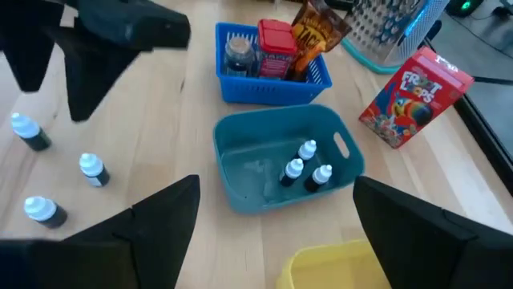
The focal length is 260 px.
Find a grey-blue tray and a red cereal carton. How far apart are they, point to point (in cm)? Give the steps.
Grey-blue tray: at (272, 172), depth ~ 31.8 cm
Red cereal carton: at (416, 96), depth ~ 32.4 cm
Offset in the image plane ~ 20.3 cm
Depth offset = 32.4 - 31.8 = 0.6 cm
Straight-line distance = sqrt(offset in the image plane**2 + depth offset**2) = sqrt(20.3**2 + 0.6**2) = 20.3 cm
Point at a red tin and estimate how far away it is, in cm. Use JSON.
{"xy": [278, 45], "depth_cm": 31.9}
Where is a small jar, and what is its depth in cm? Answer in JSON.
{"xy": [238, 54], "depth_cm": 34.3}
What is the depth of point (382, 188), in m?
0.090
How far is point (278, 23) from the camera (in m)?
0.348
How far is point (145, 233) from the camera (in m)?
0.064
